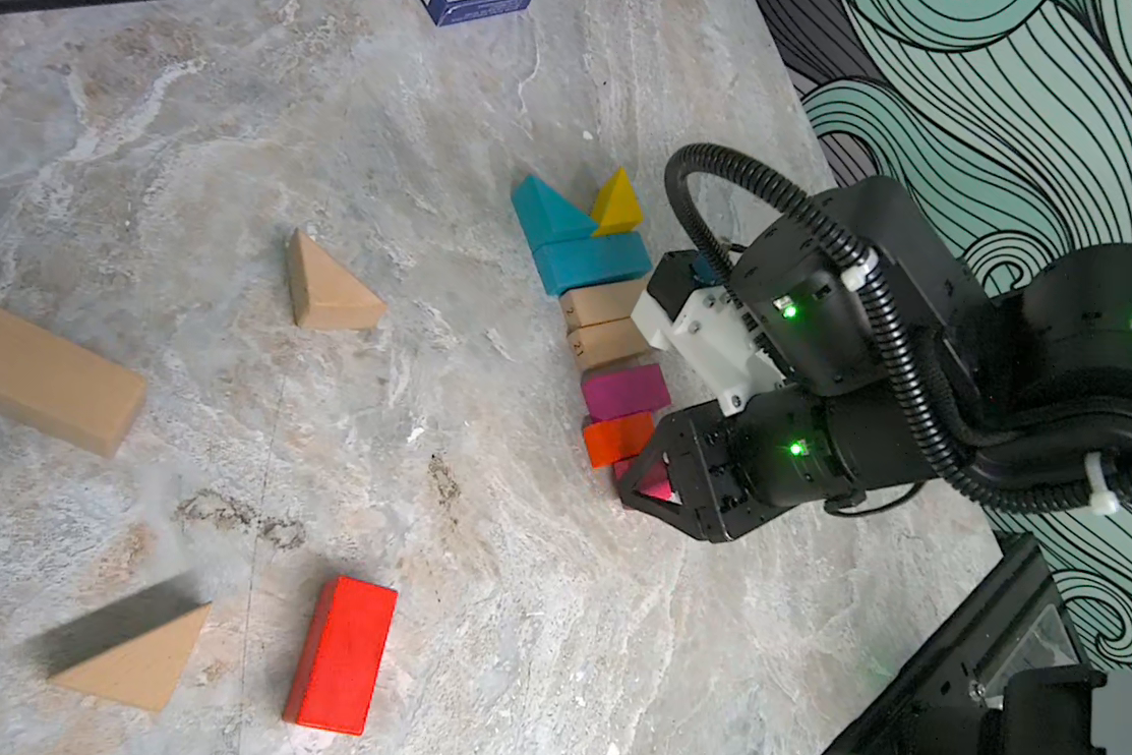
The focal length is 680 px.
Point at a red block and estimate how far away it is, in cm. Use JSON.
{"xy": [333, 688], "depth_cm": 29.0}
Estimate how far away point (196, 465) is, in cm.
31.3
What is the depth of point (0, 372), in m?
0.26
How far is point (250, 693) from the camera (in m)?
0.30
